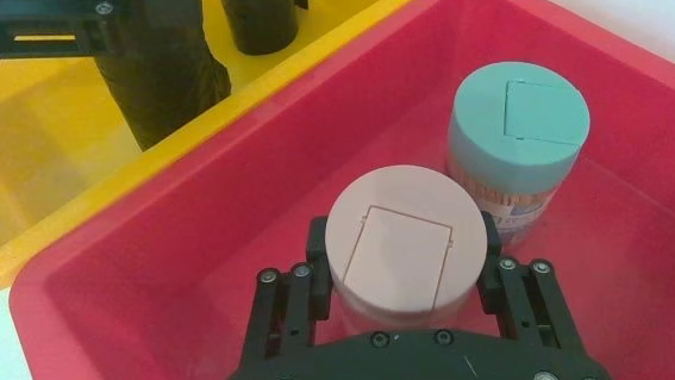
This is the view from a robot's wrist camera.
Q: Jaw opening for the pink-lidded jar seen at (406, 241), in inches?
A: 2.0 inches.
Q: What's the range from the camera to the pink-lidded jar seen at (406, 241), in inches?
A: 5.7 inches.
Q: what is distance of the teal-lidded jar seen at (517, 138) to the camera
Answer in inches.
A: 6.4 inches.
